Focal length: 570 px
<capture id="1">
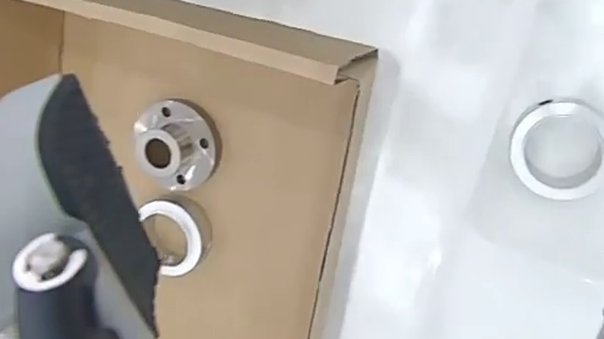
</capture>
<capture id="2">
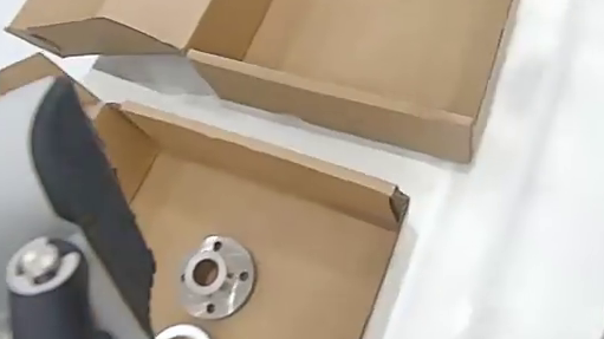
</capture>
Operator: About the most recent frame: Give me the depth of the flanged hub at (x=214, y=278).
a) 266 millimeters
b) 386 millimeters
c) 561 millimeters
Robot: b
